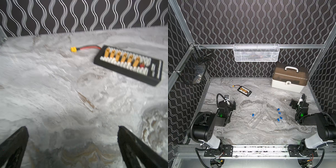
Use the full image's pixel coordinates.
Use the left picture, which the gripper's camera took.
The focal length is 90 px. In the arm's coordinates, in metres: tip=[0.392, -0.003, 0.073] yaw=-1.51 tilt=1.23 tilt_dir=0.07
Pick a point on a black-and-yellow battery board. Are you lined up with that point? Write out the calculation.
Black-and-yellow battery board: at (128, 64)
Spot straight below the gripper: (75, 146)
Error right in the picture ≈ 0.127 m
Error up in the picture ≈ 0.147 m
Picture right, in the arm's axes = (cos(yaw), sin(yaw)) = (cos(-1.51), sin(-1.51)) = (0.061, -0.998)
Picture up, in the arm's axes = (-sin(yaw), cos(yaw)) = (0.998, 0.061)
Move = error right · picture right + error up · picture up = 0.127 · (0.061, -0.998) + 0.147 · (0.998, 0.061) = (0.154, -0.118) m
Target = tip + move = (0.392, -0.003) + (0.154, -0.118) = (0.546, -0.121) m
Distance to move = √(0.154² + (-0.118)²) = 0.194 m
Lined up (within 0.02 m)? 0.194 ≥ 0.02, so no
